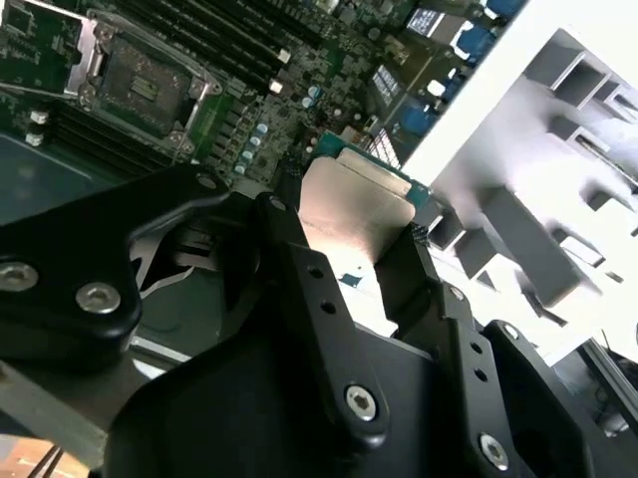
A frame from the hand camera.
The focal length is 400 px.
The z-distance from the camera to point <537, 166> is 34.7 centimetres.
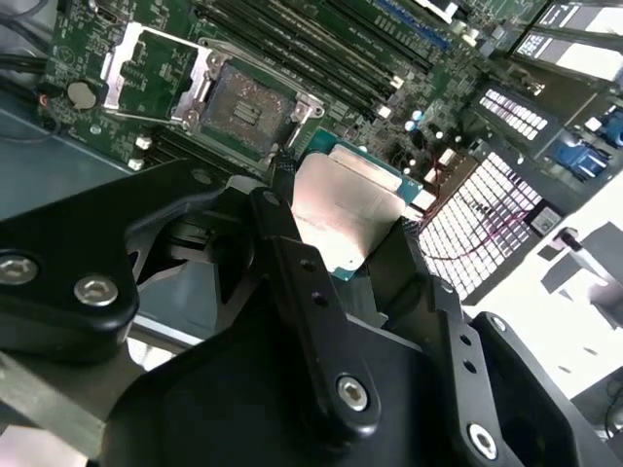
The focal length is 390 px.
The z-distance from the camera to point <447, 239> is 27.1 centimetres.
